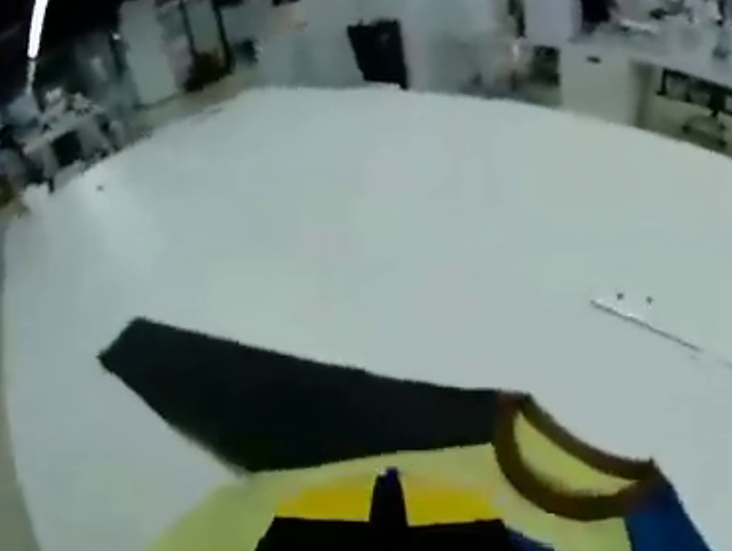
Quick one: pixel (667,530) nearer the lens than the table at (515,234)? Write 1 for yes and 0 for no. 1
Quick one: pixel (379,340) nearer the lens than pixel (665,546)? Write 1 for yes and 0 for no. 0
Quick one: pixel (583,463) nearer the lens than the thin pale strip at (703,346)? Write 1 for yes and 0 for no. 1
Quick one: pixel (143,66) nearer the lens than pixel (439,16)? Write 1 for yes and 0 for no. 0
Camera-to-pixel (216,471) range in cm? About 31.0 cm
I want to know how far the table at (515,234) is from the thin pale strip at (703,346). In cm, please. About 26.6 cm
